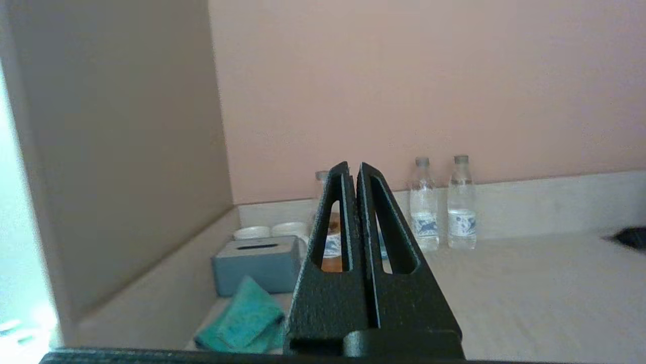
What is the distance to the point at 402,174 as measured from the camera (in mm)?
840

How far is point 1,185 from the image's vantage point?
0.304 m

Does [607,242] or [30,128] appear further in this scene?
[607,242]

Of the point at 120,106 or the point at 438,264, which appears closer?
the point at 120,106

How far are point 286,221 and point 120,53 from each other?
510 mm

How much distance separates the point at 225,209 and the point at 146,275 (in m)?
0.358

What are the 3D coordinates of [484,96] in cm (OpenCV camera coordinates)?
(39.7, -22.3, 80.7)

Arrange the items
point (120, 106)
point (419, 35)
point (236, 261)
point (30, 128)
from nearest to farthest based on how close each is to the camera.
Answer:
point (30, 128) → point (120, 106) → point (236, 261) → point (419, 35)

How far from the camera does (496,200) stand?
822 millimetres

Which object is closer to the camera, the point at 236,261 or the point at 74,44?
the point at 74,44

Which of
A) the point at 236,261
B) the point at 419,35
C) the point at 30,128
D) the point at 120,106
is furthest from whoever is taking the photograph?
the point at 419,35

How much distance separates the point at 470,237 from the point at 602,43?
568 millimetres

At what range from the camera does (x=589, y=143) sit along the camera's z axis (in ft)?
2.705

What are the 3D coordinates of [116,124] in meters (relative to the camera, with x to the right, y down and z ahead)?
(-0.274, -0.083, 0.430)

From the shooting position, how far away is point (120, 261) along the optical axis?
1.361 feet

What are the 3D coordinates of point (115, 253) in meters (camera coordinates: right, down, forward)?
(-0.261, 0.082, 0.406)

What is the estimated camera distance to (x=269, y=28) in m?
0.781

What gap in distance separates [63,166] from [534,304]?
681mm

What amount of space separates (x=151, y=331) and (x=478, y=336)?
452 millimetres

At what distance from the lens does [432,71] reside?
797 millimetres

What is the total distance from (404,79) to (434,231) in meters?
0.375

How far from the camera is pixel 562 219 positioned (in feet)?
2.713

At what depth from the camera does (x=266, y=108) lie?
2.666ft
